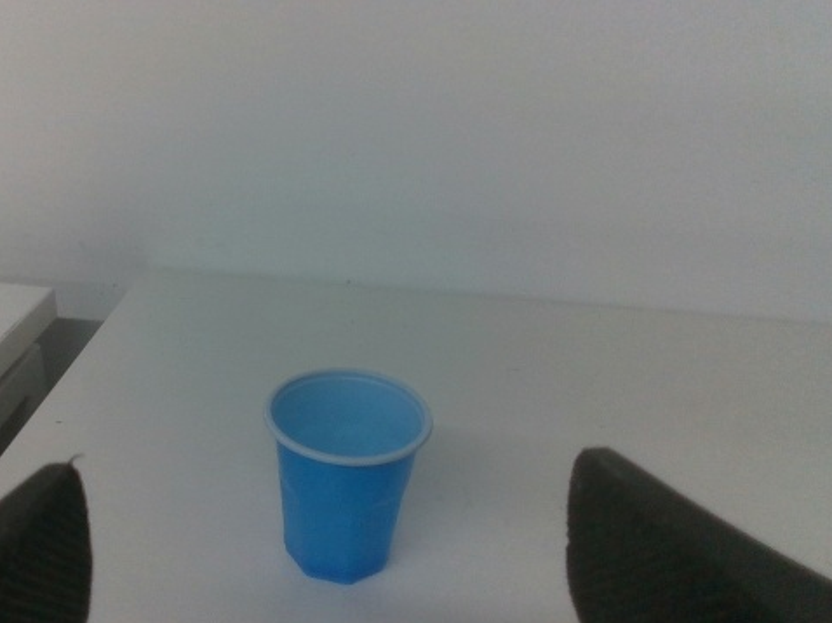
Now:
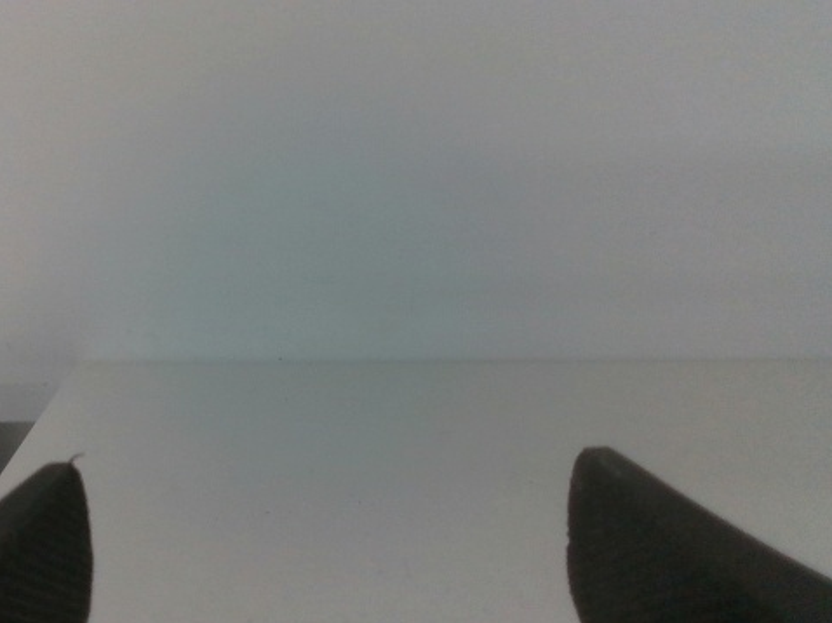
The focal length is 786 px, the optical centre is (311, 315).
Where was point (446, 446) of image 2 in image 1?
[516, 384]
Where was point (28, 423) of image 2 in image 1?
[96, 323]
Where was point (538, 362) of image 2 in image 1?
[619, 310]
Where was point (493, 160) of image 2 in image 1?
[598, 90]
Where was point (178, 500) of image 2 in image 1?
[240, 410]
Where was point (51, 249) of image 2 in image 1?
[129, 150]
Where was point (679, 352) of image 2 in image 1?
[772, 313]
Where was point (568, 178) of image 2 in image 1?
[677, 115]
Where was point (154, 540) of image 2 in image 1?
[215, 445]
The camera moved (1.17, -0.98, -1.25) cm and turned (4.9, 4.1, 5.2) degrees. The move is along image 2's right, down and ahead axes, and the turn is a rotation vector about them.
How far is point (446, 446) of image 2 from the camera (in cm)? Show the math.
Same point in image 1: (516, 384)
Lens distortion: small
Without the rotation = (516, 384) rotated by (-4.9, -4.1, -5.2) degrees = (467, 434)
Disparity in x = 467 - 446 = 21 px
Pixels from centre = 467 - 311 = 156 px
Depth = (focal length * move right - pixels from centre * move ahead) / disparity = (786 * 1.17 - 156 * (-1.25)) / 21 = (919.62 - (-195)) / 21 = 1114.62 / 21 = 53.1 cm
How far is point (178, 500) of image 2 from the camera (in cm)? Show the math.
Same point in image 1: (240, 410)
Lens distortion: small
Without the rotation = (240, 410) rotated by (-4.9, -4.1, -5.2) degrees = (194, 489)
Disparity in x = 194 - 178 = 16 px
Pixels from centre = 194 - 311 = -117 px
Depth = (focal length * move right - pixels from centre * move ahead) / disparity = (786 * 1.17 - (-117) * (-1.25)) / 16 = (919.62 - 146.25) / 16 = 773.37 / 16 = 48.3 cm
